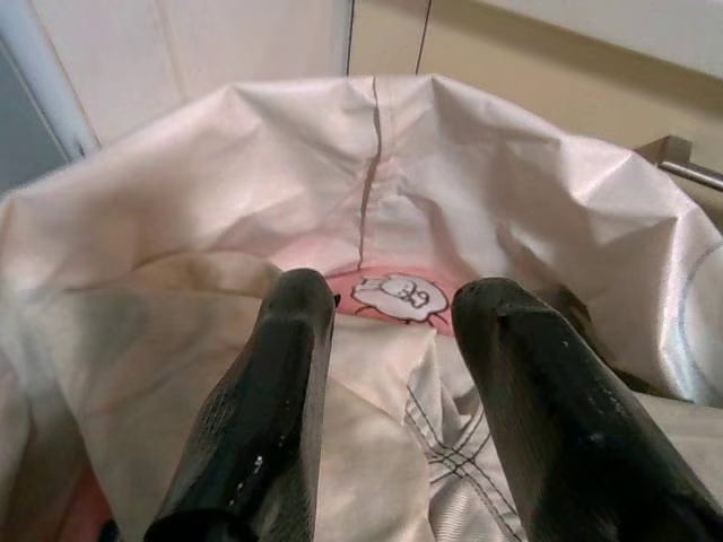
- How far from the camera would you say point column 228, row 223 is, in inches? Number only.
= 8.9
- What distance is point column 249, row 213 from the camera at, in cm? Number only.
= 23.3
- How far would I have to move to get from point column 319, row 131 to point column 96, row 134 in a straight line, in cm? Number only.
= 9.3
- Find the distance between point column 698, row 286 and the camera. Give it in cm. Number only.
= 19.8
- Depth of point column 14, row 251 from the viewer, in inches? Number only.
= 6.5
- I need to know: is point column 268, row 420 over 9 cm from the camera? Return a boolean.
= false
